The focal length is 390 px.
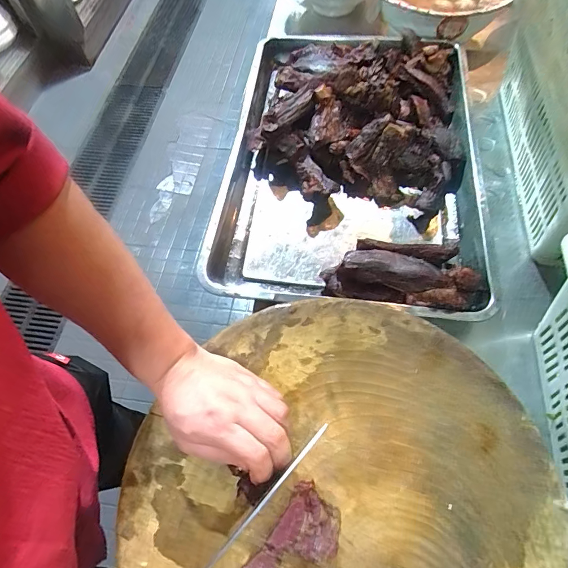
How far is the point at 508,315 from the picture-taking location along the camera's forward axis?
0.579 m

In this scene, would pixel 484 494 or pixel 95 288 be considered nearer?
pixel 95 288

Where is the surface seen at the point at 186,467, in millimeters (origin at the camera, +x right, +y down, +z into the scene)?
(-96, 180, 381)

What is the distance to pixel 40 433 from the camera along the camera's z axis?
25.7 centimetres

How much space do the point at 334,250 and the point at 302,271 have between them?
61 millimetres

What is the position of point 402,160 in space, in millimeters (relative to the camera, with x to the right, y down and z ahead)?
(197, -206, 646)

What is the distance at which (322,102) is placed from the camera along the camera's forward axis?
66.3 centimetres

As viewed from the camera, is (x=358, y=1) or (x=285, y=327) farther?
(x=358, y=1)

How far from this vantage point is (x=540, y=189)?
57.2cm

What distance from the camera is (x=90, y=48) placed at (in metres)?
2.324

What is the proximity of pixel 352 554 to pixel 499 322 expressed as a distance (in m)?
0.404

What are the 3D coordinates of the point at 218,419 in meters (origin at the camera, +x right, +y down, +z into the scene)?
(-0.058, 0.119, 0.340)

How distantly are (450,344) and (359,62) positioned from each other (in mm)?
596

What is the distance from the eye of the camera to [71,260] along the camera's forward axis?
315mm

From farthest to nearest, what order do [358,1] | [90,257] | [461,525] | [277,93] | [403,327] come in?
[358,1] → [277,93] → [403,327] → [461,525] → [90,257]

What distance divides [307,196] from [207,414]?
37.6 centimetres

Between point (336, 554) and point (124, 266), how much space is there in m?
0.320

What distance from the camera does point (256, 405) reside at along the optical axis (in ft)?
1.151

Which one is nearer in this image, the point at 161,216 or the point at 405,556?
the point at 405,556

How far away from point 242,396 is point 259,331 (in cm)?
10.1

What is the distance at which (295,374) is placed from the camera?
0.426 meters

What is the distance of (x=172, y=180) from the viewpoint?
1809mm

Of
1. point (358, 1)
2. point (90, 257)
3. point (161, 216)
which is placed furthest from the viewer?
point (161, 216)
